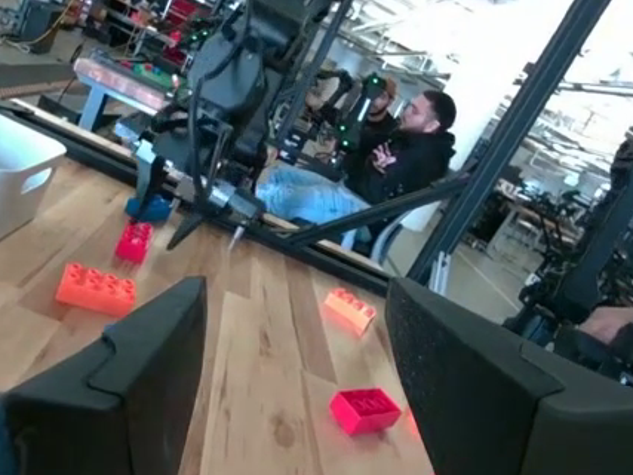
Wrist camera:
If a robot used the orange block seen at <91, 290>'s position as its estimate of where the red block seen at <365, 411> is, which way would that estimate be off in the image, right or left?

left

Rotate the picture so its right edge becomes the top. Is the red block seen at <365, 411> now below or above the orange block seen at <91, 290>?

above

